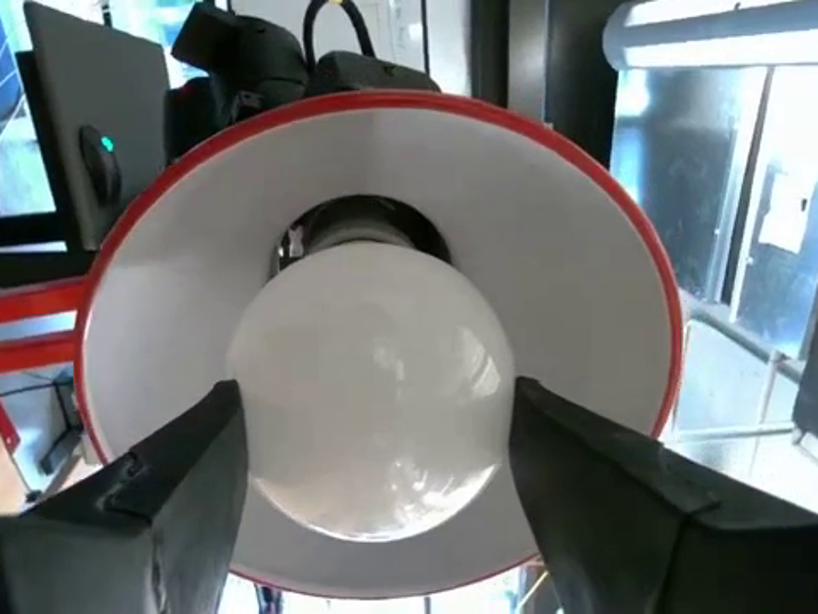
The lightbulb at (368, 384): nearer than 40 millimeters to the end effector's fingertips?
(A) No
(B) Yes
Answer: B
